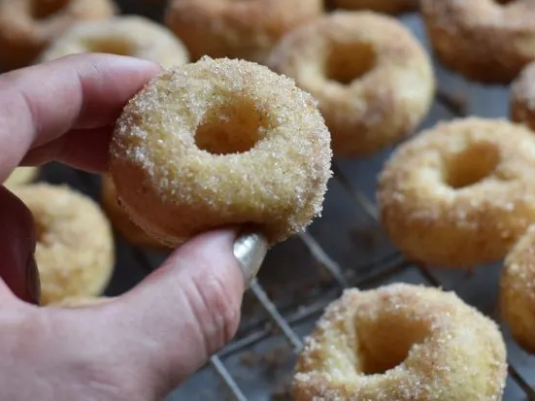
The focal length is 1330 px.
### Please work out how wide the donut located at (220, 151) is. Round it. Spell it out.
Five centimetres

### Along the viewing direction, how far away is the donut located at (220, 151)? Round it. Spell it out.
Thirty-one centimetres

